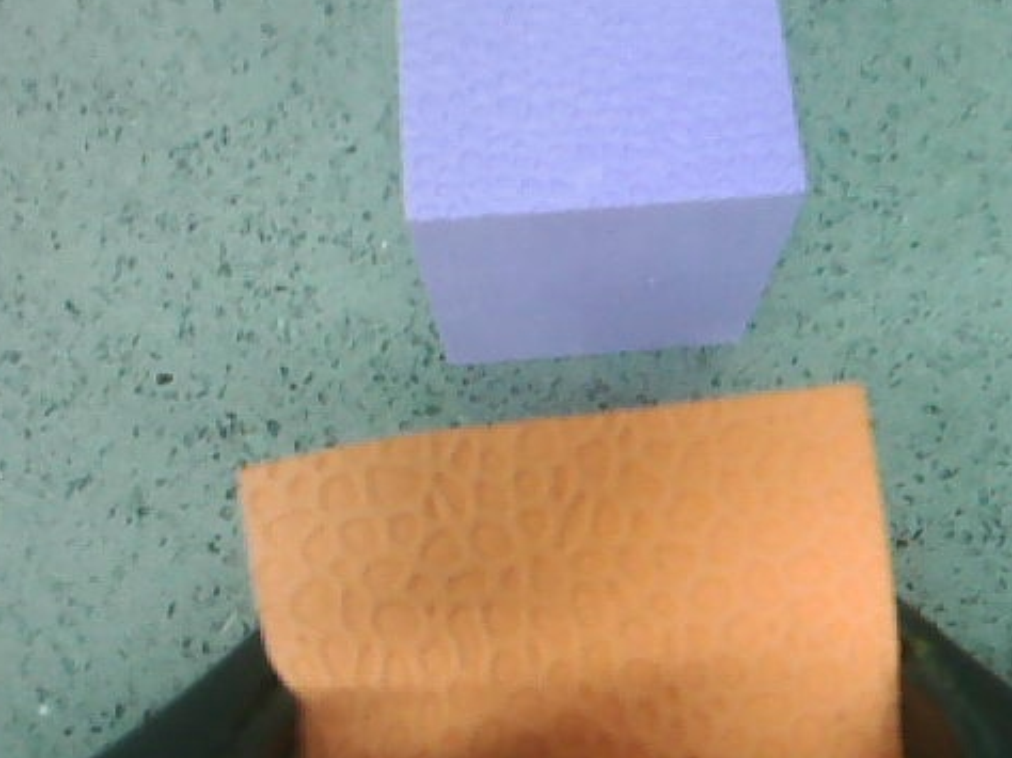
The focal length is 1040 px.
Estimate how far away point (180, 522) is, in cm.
19.8
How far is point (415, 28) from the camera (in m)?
0.162
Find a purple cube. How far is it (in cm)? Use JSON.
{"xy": [607, 180], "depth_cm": 15.5}
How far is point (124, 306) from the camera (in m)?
0.212
